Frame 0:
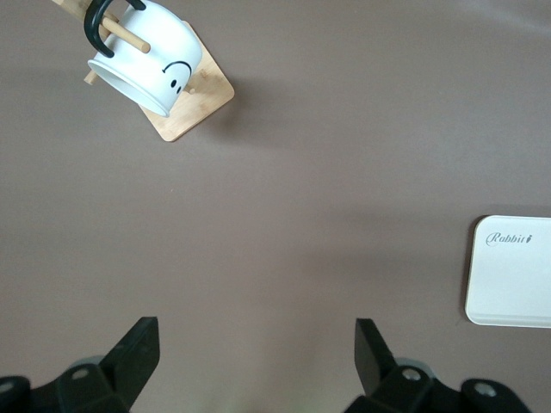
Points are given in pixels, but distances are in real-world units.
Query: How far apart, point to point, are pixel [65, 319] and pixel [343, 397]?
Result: 59.7 centimetres
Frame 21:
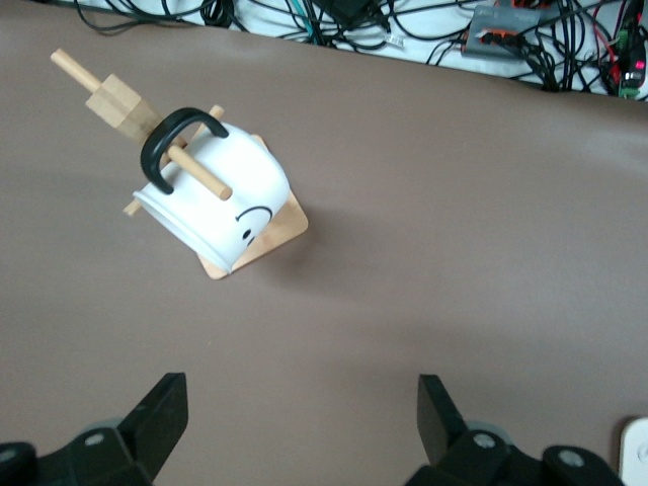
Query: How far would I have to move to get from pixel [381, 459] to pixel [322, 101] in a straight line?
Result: 51.9 centimetres
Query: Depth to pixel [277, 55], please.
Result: 58.9 centimetres
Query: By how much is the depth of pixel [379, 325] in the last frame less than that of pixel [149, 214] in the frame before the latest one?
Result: 8.9 centimetres
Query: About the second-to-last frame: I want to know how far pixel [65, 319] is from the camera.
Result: 67.6 centimetres
